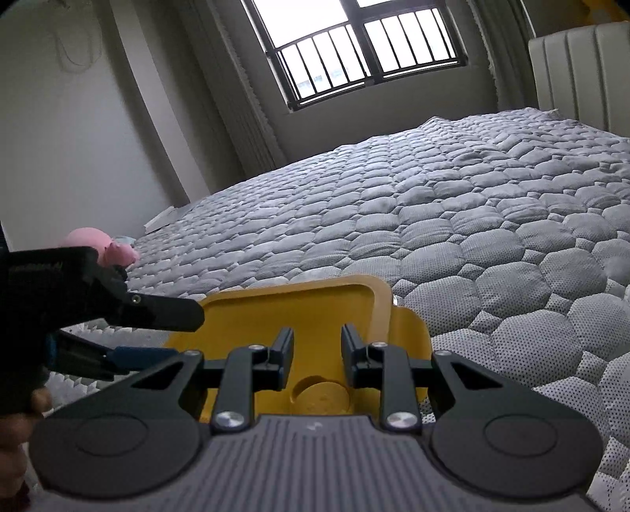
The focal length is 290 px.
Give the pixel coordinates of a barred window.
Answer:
(366, 51)

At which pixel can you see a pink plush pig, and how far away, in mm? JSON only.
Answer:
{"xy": [102, 246], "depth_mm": 825}

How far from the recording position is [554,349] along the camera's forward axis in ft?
0.491

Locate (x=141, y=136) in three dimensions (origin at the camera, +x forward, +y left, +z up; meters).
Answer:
(1.392, 1.021, 0.760)

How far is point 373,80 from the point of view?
1735mm

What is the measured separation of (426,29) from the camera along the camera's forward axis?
1.419m

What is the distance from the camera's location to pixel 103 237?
0.859 m

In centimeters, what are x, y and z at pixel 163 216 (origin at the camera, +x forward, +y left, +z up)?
(138.8, 79.7, 25.7)

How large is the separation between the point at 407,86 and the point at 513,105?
2.406 feet

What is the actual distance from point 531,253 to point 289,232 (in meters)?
0.400

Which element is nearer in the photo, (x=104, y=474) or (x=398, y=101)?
(x=104, y=474)

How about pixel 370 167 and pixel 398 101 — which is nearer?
pixel 370 167

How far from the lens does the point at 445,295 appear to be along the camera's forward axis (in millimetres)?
249

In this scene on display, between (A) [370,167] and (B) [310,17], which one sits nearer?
(A) [370,167]

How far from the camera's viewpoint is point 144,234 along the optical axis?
1361 mm

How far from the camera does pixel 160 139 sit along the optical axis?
1.441m

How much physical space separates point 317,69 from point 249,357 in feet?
7.309

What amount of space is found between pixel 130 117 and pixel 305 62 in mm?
1272

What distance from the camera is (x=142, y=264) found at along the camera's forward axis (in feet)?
2.632
